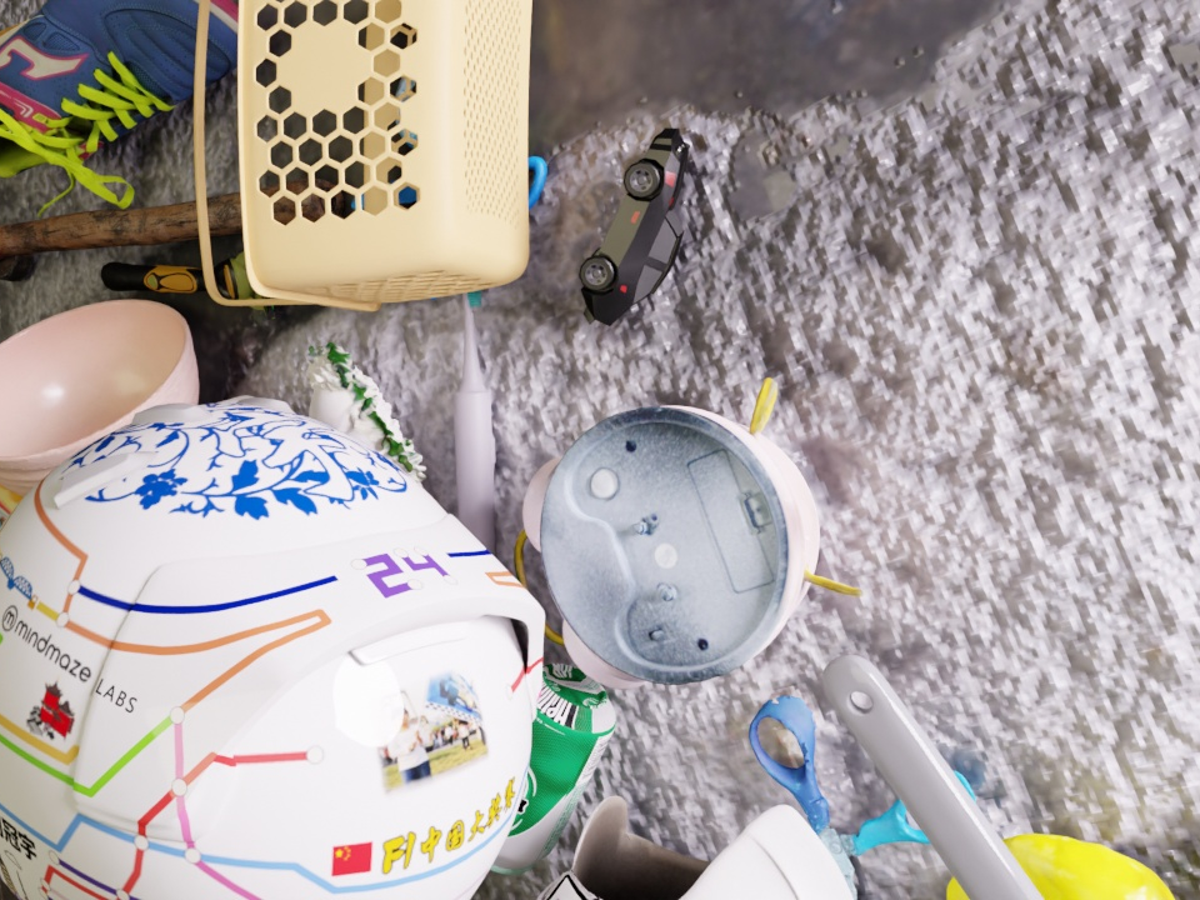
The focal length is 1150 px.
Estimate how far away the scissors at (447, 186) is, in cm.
59.1
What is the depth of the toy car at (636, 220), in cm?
51.1
